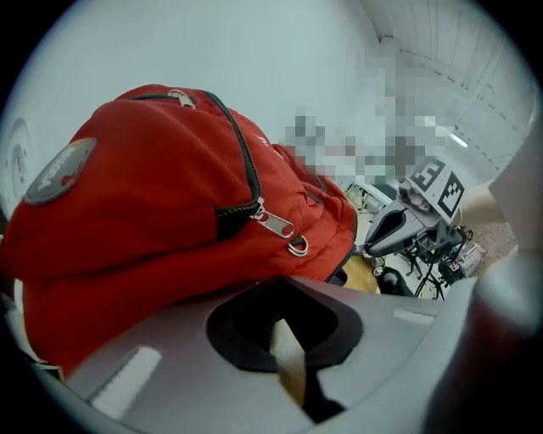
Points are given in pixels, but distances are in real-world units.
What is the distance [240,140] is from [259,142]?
0.143ft

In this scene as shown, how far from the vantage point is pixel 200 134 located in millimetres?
74

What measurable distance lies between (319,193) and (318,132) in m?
0.997

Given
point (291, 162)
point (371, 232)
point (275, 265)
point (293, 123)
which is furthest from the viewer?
point (293, 123)

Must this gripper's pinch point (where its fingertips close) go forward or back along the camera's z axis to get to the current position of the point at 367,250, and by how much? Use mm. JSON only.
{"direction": "forward", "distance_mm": 83}

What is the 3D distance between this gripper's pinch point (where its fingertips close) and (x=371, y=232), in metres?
0.203

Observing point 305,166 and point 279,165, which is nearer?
point 279,165

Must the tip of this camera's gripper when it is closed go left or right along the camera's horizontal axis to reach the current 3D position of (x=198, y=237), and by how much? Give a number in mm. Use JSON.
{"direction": "left", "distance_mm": 44}

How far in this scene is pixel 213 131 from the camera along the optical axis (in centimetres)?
8.3

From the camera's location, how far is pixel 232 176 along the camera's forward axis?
0.074 m

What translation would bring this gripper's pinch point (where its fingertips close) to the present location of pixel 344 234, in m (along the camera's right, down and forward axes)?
(0.115, -0.022, 0.093)

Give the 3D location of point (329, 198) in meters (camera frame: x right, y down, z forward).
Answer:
(0.121, -0.037, 0.262)

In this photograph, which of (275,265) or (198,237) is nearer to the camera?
(198,237)

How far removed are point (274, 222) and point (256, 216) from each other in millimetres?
25

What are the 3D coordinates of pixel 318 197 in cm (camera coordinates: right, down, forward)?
(9.9, -4.0, 27.3)

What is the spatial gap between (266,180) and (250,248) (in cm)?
6.5

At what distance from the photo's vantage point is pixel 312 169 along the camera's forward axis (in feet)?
1.146

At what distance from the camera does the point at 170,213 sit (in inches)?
1.81

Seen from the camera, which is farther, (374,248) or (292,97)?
(292,97)

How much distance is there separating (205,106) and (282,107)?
38.85 inches

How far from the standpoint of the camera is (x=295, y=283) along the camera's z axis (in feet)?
0.283

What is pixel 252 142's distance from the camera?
127mm

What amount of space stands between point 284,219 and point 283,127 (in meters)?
1.051

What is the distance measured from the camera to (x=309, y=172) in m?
0.337

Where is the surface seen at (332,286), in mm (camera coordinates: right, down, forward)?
(39, 47, 75)

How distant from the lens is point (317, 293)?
0.066m

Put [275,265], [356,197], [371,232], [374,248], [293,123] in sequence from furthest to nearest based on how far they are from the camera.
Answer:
[356,197]
[293,123]
[371,232]
[374,248]
[275,265]
